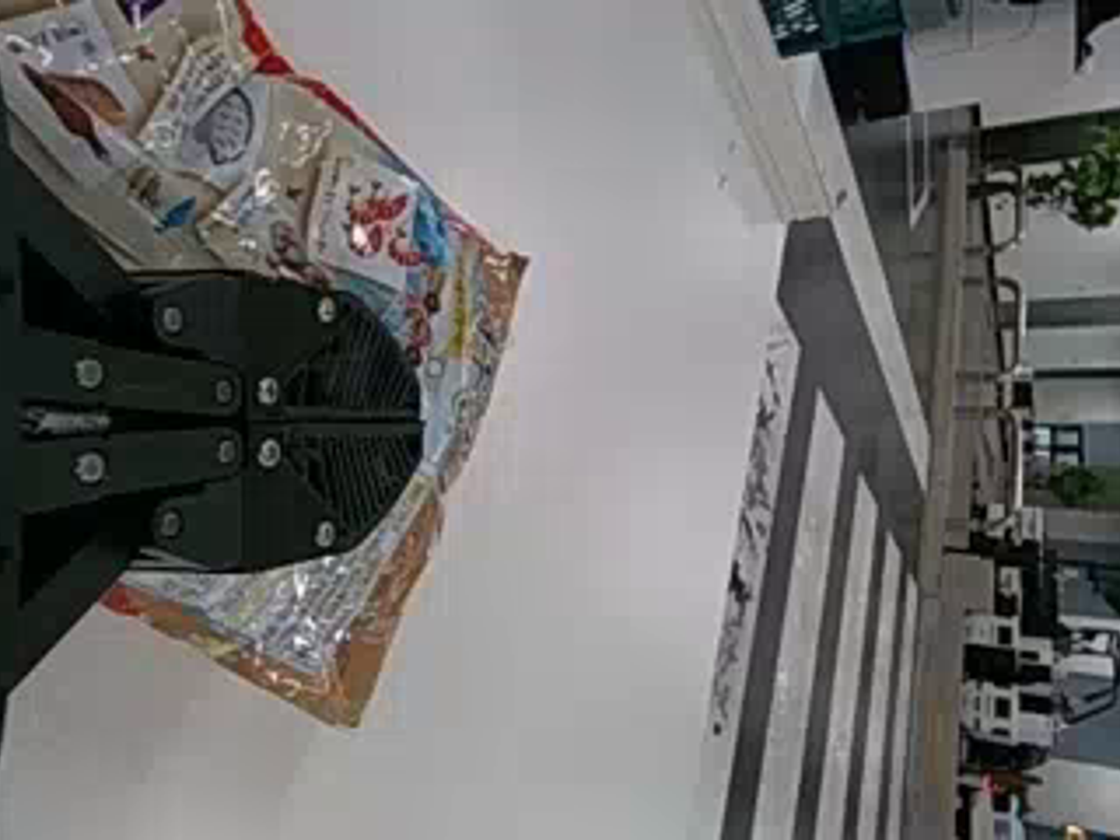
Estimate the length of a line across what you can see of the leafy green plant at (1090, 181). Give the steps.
True span ~ 73.9 cm
Edge pixels: (1074, 158), (1115, 215)
Span in the image = sqrt((1115 - 1074)**2 + (215 - 158)**2) = 70 px
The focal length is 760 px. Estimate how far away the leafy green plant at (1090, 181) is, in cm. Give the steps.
Depth = focal length * true span / span in the image = 760 * 73.9 / 70 = 802.3 cm
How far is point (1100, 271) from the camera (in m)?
11.53
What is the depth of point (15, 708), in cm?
17.8
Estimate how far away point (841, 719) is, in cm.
390.0
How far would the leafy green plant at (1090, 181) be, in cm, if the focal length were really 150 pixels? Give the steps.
Depth = focal length * true span / span in the image = 150 * 73.9 / 70 = 158.4 cm
